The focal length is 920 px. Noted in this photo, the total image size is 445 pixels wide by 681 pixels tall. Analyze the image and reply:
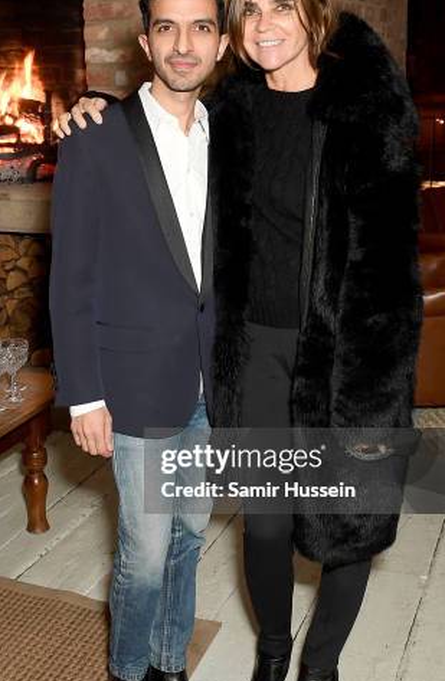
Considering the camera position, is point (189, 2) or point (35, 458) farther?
point (35, 458)

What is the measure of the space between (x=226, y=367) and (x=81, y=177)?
1.59ft

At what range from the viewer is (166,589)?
6.72 feet

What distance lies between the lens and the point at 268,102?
189 centimetres

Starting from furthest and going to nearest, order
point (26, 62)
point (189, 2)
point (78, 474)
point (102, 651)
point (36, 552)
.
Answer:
point (26, 62) > point (78, 474) > point (36, 552) > point (102, 651) > point (189, 2)

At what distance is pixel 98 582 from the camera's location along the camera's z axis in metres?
2.68

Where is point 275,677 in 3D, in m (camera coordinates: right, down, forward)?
(0.12, 0.76, 2.09)

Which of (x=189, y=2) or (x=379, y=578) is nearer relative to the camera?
(x=189, y=2)

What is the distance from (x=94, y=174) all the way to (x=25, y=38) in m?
4.27

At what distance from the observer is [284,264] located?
1851 mm

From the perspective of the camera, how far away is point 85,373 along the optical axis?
1.76 metres

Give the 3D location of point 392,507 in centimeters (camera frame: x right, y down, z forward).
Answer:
(36, 35, 194)

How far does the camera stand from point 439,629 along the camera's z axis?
8.00 ft

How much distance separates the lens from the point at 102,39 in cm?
387

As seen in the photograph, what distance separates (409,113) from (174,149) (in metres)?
0.47

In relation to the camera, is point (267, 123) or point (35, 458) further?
point (35, 458)

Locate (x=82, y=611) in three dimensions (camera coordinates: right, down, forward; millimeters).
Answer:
(-383, 742, 2525)

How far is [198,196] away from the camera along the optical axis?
1893 millimetres

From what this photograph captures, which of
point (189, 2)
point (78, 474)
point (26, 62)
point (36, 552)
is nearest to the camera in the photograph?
point (189, 2)

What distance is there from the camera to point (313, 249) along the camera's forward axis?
1.78 meters

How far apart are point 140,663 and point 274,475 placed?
19.4 inches

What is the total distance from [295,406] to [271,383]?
89 mm

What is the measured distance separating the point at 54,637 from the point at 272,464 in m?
0.87
